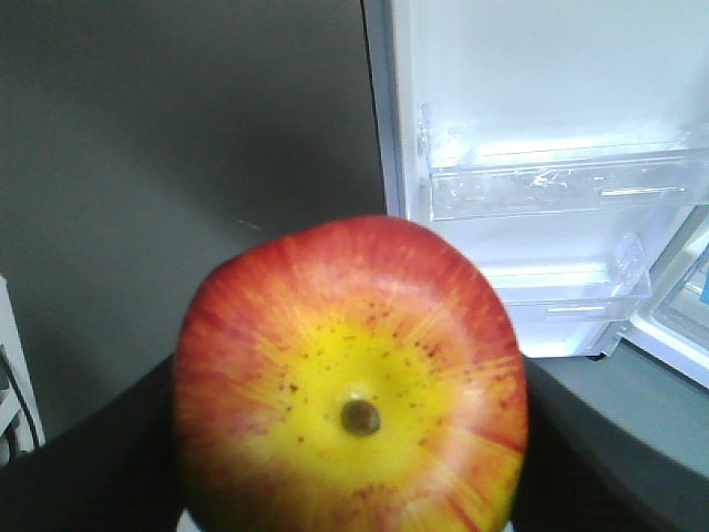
measured depth of the apple near (348, 399): 3.4 in
